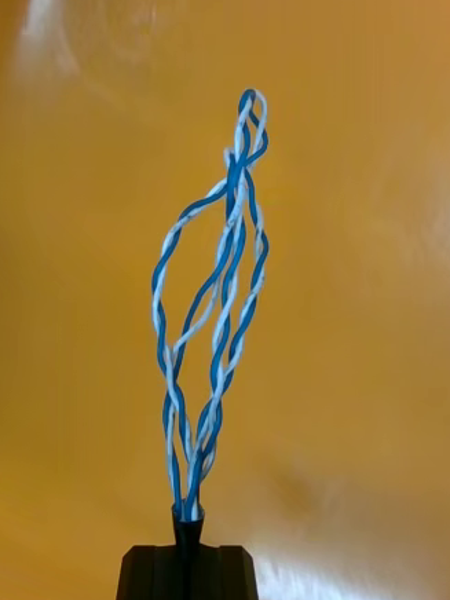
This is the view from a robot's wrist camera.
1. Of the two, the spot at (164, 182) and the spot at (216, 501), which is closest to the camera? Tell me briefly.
Going with the spot at (164, 182).
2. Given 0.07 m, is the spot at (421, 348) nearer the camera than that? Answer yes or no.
No.
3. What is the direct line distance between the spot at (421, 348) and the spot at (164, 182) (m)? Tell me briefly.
They're about 0.085 m apart.
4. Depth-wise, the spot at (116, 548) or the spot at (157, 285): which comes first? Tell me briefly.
The closer one is the spot at (157, 285).
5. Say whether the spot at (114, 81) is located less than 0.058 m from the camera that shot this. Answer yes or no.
No.
